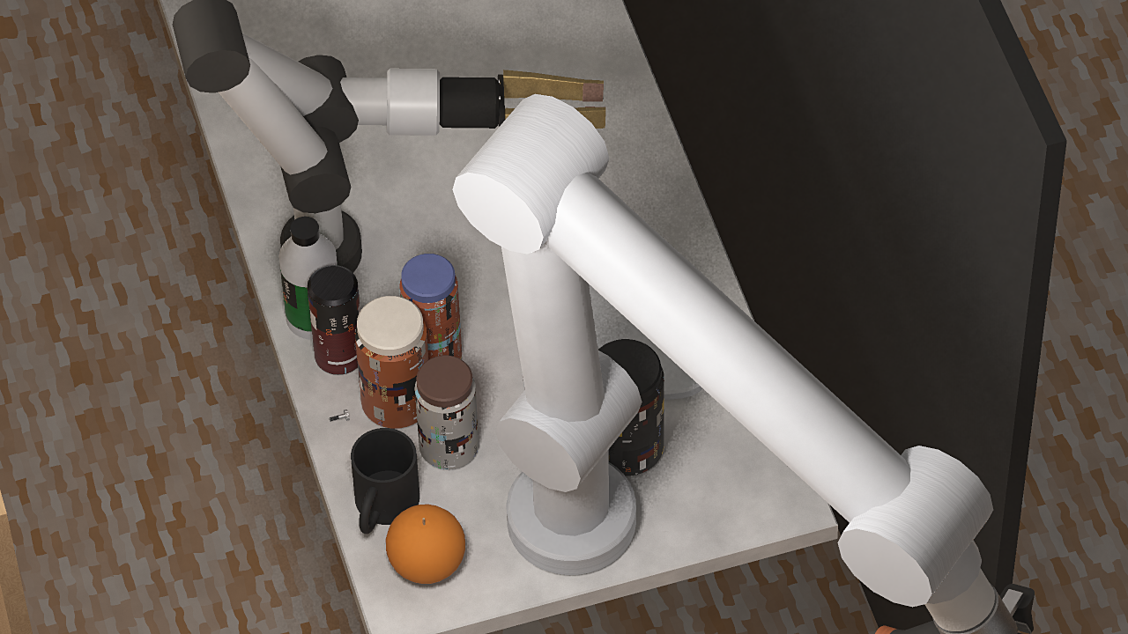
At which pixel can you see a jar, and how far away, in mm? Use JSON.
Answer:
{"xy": [389, 359], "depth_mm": 4635}

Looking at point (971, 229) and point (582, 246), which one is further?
point (971, 229)

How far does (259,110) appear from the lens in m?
4.61

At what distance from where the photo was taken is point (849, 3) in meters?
4.82

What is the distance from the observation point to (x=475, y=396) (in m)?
4.64

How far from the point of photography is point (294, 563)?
18.197ft

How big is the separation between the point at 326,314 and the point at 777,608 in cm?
102.0

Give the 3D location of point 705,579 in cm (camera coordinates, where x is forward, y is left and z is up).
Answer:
(552.3, -17.4, -32.4)

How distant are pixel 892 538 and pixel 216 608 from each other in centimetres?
156.2

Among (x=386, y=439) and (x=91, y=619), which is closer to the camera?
(x=386, y=439)

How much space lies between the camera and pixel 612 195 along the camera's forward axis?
13.774 ft

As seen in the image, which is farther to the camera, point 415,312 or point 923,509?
point 415,312

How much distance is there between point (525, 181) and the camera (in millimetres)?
4153

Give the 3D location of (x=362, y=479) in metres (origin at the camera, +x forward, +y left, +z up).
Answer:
(4.616, 0.207, -0.167)

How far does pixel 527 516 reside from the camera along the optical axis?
15.204 feet

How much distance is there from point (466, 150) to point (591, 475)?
558mm

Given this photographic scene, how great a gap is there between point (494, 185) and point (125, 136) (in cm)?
185.9

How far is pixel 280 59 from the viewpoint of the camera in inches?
182.42
